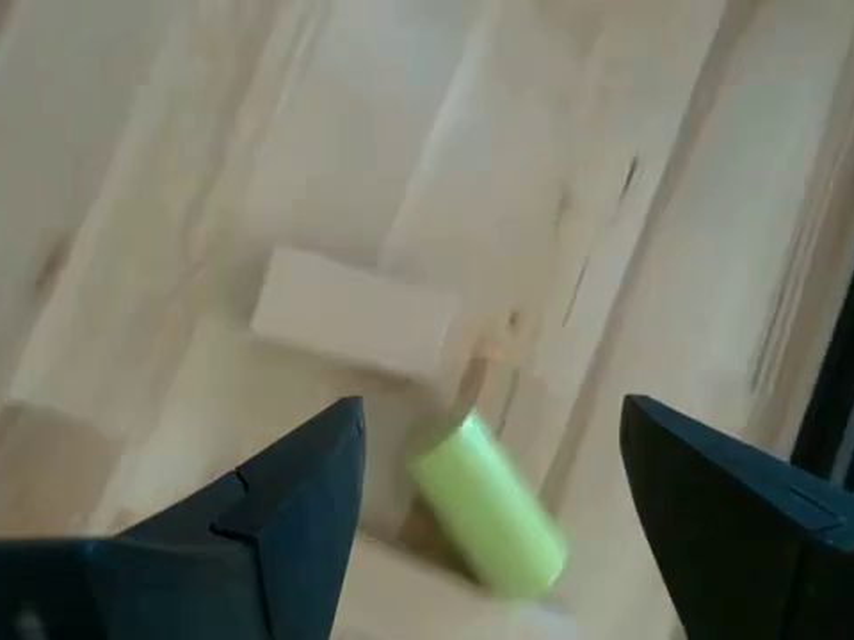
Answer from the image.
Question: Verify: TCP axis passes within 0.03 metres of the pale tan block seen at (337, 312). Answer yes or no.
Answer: no

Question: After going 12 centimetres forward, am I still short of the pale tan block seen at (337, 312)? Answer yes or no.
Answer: no

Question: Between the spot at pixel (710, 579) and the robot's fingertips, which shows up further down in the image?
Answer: the spot at pixel (710, 579)

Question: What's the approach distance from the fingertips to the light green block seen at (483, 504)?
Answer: 2.1 inches

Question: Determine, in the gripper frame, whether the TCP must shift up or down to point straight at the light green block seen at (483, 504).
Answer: down

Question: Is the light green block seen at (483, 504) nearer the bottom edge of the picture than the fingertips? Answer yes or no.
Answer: yes

